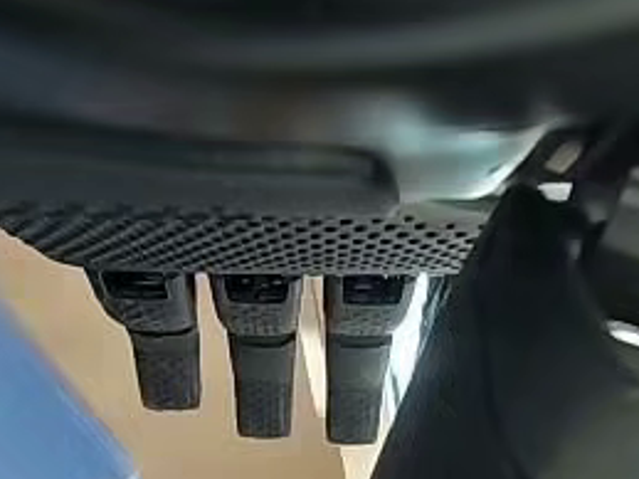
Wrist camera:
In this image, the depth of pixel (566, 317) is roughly 5 centimeters.
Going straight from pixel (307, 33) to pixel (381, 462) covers 3 centimeters.
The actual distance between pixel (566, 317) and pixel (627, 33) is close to 2 centimeters.
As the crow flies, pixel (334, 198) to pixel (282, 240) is 4 centimeters.
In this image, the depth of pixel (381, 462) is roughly 6 centimeters.
